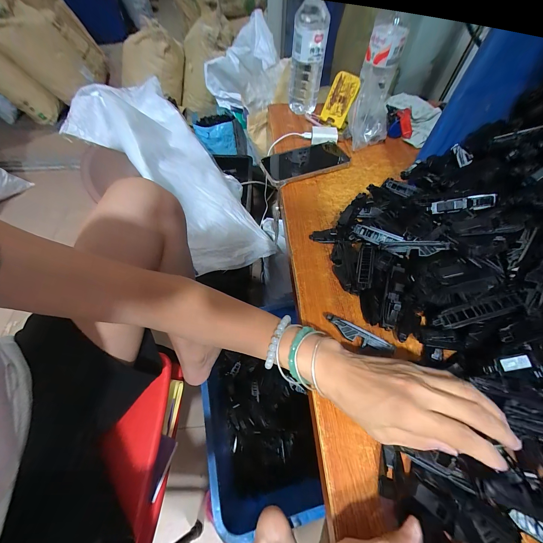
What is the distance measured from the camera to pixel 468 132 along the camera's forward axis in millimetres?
355

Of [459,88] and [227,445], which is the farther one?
[227,445]

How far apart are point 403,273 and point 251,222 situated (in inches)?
21.74

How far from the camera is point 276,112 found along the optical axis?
606 mm

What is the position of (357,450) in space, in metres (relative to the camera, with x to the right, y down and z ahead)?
(0.083, 0.172, 0.229)

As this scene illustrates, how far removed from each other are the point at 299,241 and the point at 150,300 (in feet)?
0.723

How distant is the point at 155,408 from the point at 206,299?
10.92 inches

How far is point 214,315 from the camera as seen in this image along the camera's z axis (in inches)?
9.92

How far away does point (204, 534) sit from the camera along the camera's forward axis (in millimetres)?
605

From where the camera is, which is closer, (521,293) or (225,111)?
(521,293)

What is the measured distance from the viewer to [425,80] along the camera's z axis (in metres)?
1.214

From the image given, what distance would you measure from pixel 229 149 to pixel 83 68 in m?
1.418

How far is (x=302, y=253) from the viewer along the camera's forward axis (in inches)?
13.95

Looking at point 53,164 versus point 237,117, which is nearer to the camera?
point 237,117

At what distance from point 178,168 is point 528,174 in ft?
2.456

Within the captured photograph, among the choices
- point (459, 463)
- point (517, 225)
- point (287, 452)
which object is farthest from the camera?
point (287, 452)

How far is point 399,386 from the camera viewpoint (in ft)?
0.639

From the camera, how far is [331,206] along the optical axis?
412mm

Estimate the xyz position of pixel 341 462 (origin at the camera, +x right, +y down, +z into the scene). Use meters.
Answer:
(0.066, 0.180, 0.225)

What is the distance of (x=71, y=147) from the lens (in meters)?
1.371

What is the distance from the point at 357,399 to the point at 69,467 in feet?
1.388

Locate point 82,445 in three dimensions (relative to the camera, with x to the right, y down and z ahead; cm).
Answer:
(-28.2, 25.9, 35.5)

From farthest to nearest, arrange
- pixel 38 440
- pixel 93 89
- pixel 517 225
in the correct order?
pixel 93 89, pixel 38 440, pixel 517 225
